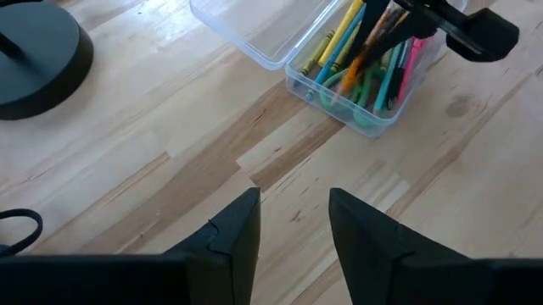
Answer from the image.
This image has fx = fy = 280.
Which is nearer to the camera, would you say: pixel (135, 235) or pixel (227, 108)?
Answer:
pixel (135, 235)
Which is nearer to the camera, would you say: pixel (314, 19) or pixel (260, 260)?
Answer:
pixel (260, 260)
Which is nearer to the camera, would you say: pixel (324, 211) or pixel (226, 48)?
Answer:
pixel (324, 211)
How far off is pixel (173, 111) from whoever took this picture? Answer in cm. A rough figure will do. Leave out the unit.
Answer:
32
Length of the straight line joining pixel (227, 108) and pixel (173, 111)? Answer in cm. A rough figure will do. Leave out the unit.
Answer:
6
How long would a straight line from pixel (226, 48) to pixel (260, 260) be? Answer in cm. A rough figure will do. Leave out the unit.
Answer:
26
